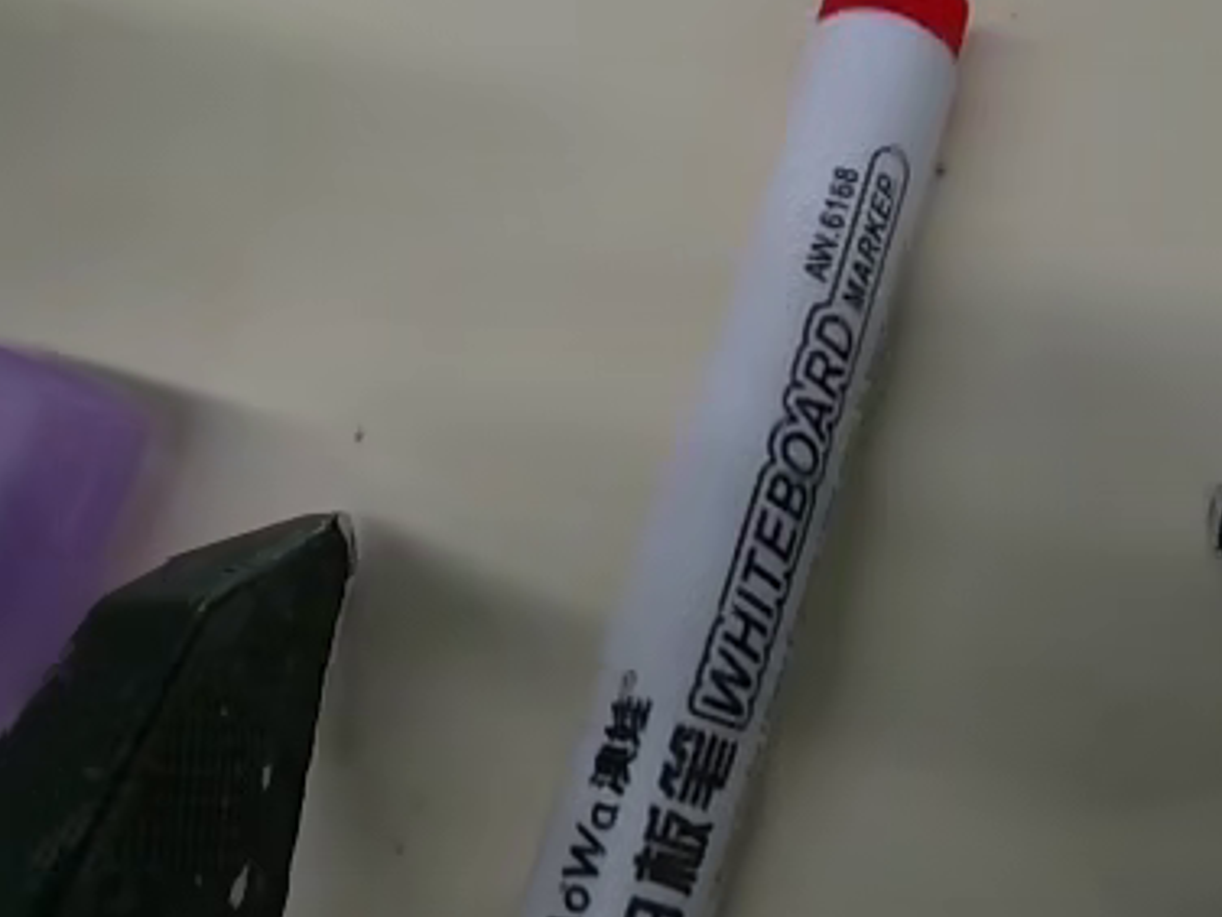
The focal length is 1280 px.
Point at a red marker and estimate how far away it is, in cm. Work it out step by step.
Pixel: (729, 596)
Endpoints: (638, 557), (798, 611)
Apparent size = √((798 - 638)² + (611 - 557)²) = 169 px
Real size ≈ 1.3 cm
Distance from the camera = focal length × real size / apparent size = 1280 × 1.3 / 169 = 9.8 cm
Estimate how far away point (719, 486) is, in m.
0.099
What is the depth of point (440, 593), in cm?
10.7
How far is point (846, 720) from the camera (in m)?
0.104
